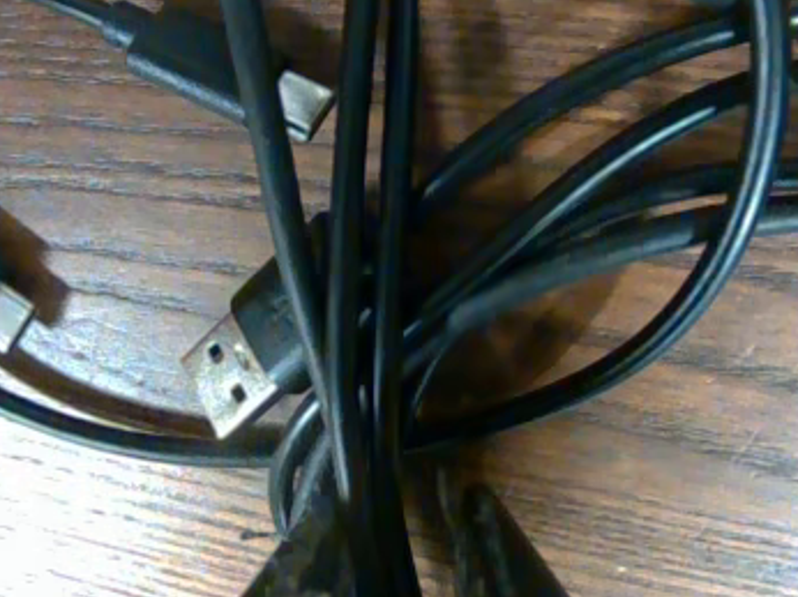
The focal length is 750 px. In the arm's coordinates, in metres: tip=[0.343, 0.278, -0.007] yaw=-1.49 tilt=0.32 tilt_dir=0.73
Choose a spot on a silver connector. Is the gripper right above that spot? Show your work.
Silver connector: pixel (234, 386)
Going straight down, the gripper lands at: (413, 518)
Offset right in the picture ≈ -0.025 m
Offset up in the picture ≈ 0.015 m
Picture right, in the arm's axes = (cos(yaw), sin(yaw)) = (cos(-1.49), sin(-1.49)) = (0.081, -0.997)
Picture up, in the arm's axes = (-sin(yaw), cos(yaw)) = (0.997, 0.081)
Move = offset right · picture right + offset up · picture up = -0.025 · (0.081, -0.997) + 0.015 · (0.997, 0.081) = (0.013, 0.026) m
Target = tip + move = (0.343, 0.278) + (0.013, 0.026) = (0.356, 0.304) m
Length of the move = √(0.013² + 0.026²) = 0.029 m
Lined up (within 0.02 m)? 0.029 ≥ 0.02, so no
